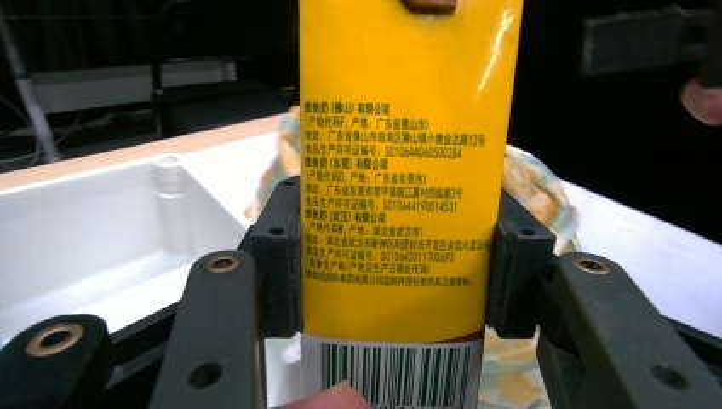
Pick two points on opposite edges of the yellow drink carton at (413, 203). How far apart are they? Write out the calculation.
Actual size ≈ 4.3 cm
Edges: (302, 203), (498, 203)
Apparent size = 498 - 302 = 196 px
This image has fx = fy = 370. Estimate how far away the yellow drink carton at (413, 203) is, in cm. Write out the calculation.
Distance from the camera = focal length · actual size / apparent size = 370 · 4.3 / 196 = 8.1 cm
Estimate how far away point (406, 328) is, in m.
0.085
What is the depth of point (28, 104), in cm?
128.2
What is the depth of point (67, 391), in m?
0.047
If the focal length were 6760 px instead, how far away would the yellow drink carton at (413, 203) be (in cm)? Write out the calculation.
Distance from the camera = focal length · actual size / apparent size = 6760 · 4.3 / 196 = 148.3 cm
